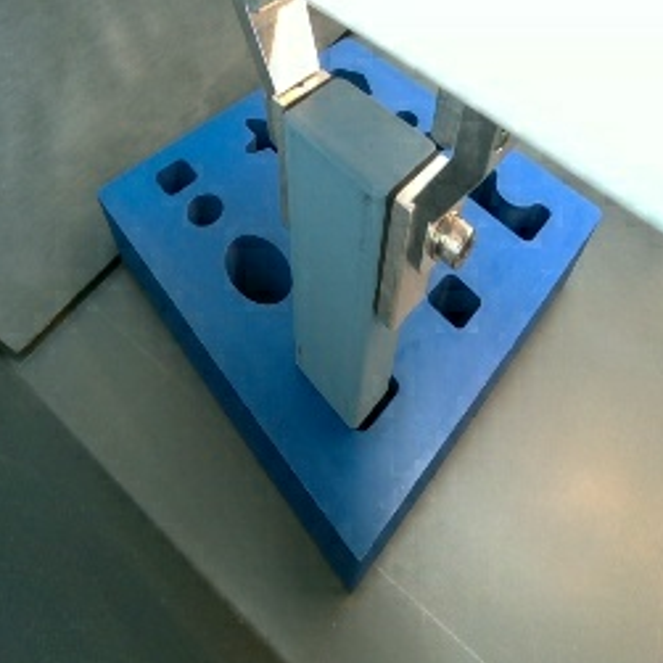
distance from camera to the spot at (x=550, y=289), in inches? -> approximately 9.1 in
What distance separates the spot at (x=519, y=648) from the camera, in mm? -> approximately 194 mm
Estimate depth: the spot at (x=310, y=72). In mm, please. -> approximately 137 mm
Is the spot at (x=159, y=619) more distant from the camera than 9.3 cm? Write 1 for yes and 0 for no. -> 1
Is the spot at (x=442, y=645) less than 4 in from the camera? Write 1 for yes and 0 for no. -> 0
